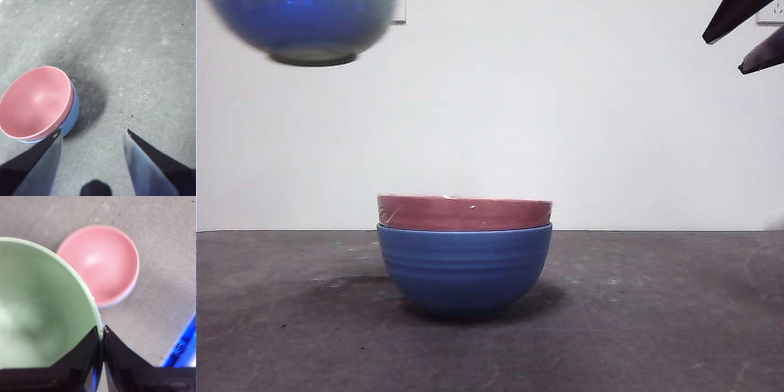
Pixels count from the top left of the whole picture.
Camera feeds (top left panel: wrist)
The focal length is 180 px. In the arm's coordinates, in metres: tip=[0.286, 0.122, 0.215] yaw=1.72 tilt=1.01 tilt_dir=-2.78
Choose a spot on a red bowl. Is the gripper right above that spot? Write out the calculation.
Red bowl: pixel (34, 102)
Where the gripper would land: (133, 184)
Gap right in the picture ≈ -0.196 m
Gap up in the picture ≈ 0.172 m
Picture right, in the arm's axes = (cos(yaw), sin(yaw)) = (cos(1.72), sin(1.72)) = (-0.149, 0.989)
Picture up, in the arm's axes = (-sin(yaw), cos(yaw)) = (-0.989, -0.149)
Move = gap right × picture right + gap up × picture up = -0.196 × (-0.149, 0.989) + 0.172 × (-0.989, -0.149) = (-0.141, -0.219) m
Goal = tip + move = (0.286, 0.122) + (-0.141, -0.219) = (0.145, -0.097) m
Length of the move = √((-0.141)² + (-0.219)²) = 0.260 m
Lined up (within 0.02 m)? 0.260 ≥ 0.02, so no
